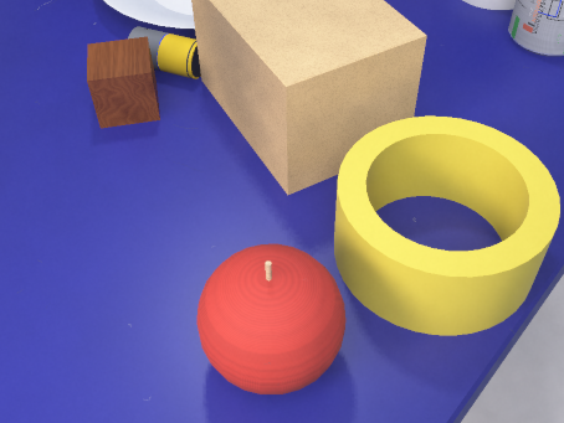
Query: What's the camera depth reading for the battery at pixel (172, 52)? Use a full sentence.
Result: The distance between the camera and the battery at pixel (172, 52) comes out to 0.447 m.
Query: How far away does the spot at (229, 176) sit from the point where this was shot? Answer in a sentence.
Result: The spot at (229, 176) lies at roughly 0.402 m from the camera.
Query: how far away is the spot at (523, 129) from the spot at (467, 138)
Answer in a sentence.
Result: In the real scene, the spot at (467, 138) and the spot at (523, 129) are separated by 0.092 m, point to point.
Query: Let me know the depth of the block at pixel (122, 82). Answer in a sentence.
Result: The distance from the camera to the block at pixel (122, 82) is 0.409 m.
